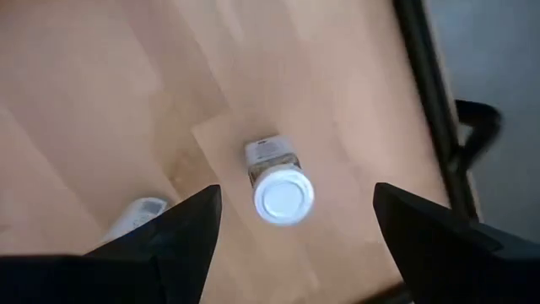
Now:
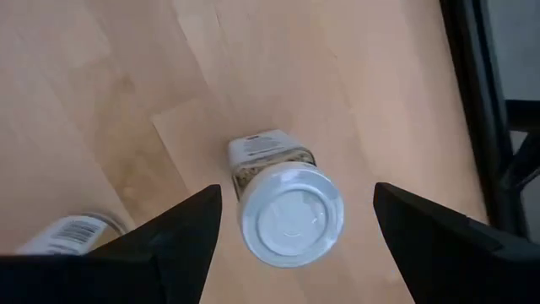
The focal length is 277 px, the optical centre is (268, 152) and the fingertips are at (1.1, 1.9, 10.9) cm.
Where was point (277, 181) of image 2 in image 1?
[273, 177]
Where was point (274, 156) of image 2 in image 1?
[273, 160]
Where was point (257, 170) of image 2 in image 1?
[262, 169]
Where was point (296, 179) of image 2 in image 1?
[285, 176]
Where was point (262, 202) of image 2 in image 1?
[266, 189]
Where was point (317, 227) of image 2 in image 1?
[298, 202]
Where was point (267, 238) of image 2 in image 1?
[269, 209]
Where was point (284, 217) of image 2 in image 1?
[279, 197]
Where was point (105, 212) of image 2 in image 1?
[163, 195]
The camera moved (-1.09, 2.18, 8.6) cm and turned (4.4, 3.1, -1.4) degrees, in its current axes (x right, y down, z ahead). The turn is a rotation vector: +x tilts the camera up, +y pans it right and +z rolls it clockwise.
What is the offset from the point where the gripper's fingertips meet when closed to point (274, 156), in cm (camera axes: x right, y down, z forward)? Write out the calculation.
Match in image 1: (273, 160)
Lens distortion: small
Corrected for the turn = (273, 160) rotated by (-4.4, -3.1, 1.4) degrees = (258, 181)
Shift in y = 181 - 156 = 25 px
Pixels from centre = 181 - 152 = 29 px
Depth = (focal length × move down - pixels from centre × move ahead) / shift = (277 × 2.18 - 29 × 8.6) / 25 = (603.86 - 249.4) / 25 = 354.46 / 25 = 14.2 cm
Right of the camera = (x - centre x) × depth / focal length = (274 - 268) × 14.2 / 277 = 0.3 cm
Down from the camera = (y - centre y) × depth / focal length = (156 - 152) × 14.2 / 277 = 0.2 cm
From the fingertips = (right, down, depth) - fingertips = (0.3, 0.2, 14.2) - (1.1, 1.9, 10.9) = (-0.8, -1.7, 3.3) cm
Between the fingers? no
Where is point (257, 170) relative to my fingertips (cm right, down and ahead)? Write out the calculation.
Match in image 1: (262, 169)
Lens distortion: small
Corrected for the turn = (262, 169) rotated by (-4.4, -3.1, 1.4) degrees = (246, 190)
Shift in y = 190 - 170 = 20 px
Pixels from centre = 190 - 152 = 38 px
Depth = (focal length × move down - pixels from centre × move ahead) / shift = (277 × 2.18 - 38 × 8.6) / 20 = (603.86 - 326.8) / 20 = 277.06 / 20 = 13.9 cm
Right of the camera = (x - centre x) × depth / focal length = (257 - 268) × 13.9 / 277 = -0.6 cm
Down from the camera = (y - centre y) × depth / focal length = (170 - 152) × 13.9 / 277 = 0.9 cm
From the fingertips = (right, down, depth) - fingertips = (-0.6, 0.9, 13.9) - (1.1, 1.9, 10.9) = (-1.7, -1.0, 3.0) cm
Between the fingers? no
